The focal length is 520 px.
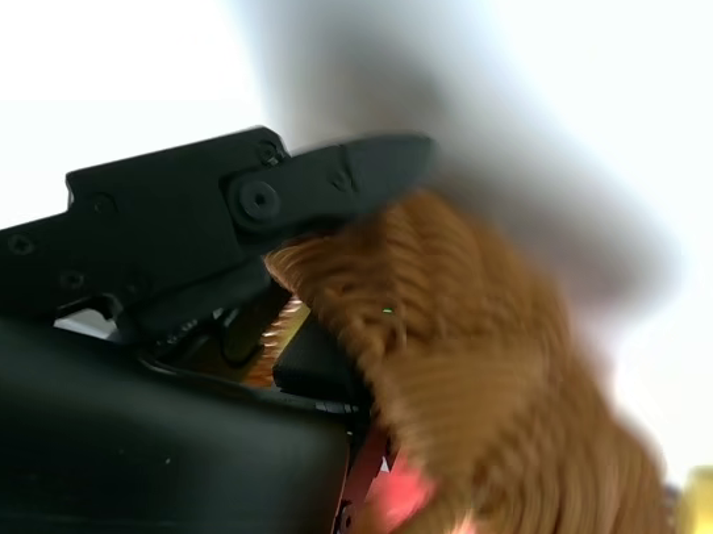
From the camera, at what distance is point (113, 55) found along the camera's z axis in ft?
0.58

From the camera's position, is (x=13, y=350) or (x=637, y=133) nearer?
(x=13, y=350)

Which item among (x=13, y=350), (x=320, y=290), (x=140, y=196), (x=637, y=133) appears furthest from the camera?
(x=637, y=133)

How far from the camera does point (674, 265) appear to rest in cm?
17.6

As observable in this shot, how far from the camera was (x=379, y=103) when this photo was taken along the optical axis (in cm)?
15.5

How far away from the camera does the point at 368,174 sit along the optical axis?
101mm

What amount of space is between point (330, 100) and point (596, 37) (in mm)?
76

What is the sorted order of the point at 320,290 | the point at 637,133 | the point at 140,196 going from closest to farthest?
1. the point at 140,196
2. the point at 320,290
3. the point at 637,133

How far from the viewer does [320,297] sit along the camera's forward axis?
104mm

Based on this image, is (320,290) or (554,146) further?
(554,146)

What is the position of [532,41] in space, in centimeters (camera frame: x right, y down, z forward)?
(4.1, -5.3, 12.2)

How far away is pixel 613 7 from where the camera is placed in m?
0.11

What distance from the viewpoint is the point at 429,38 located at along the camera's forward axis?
13.0cm

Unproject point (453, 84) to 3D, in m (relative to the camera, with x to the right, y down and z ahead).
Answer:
(0.026, -0.049, 0.140)

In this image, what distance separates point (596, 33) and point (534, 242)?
0.08 meters

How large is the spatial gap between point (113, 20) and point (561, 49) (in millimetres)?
133

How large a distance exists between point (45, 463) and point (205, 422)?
1.8 cm

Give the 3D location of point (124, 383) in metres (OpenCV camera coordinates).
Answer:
(-0.028, 0.014, 0.061)

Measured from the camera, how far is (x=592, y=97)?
129 millimetres

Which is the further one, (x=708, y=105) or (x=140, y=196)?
(x=708, y=105)

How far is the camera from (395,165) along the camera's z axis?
0.11 metres

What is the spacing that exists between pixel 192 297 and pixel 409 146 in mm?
55
